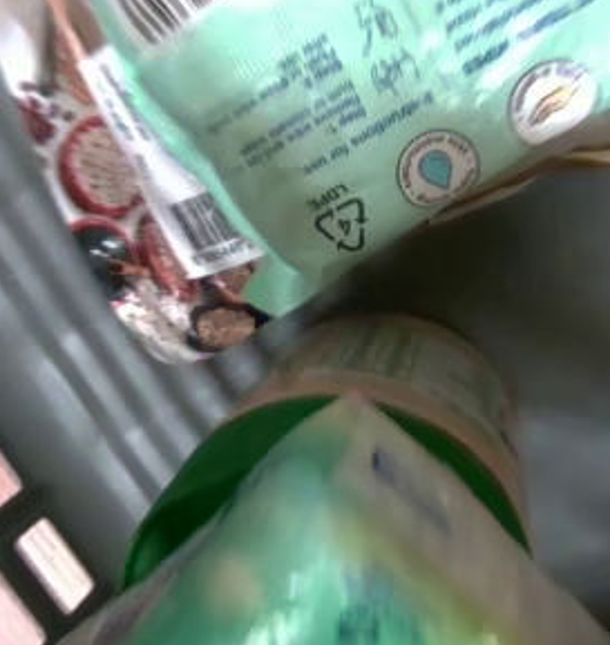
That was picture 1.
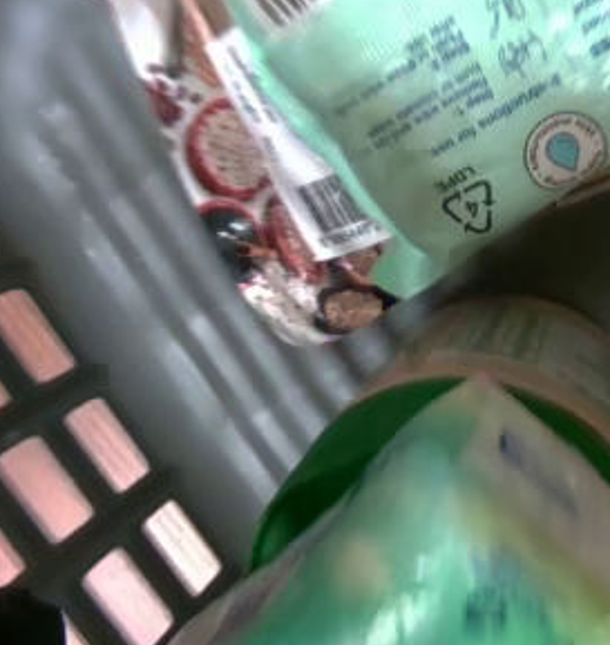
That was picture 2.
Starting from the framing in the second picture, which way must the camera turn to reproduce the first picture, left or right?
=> right
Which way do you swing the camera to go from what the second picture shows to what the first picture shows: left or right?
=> right
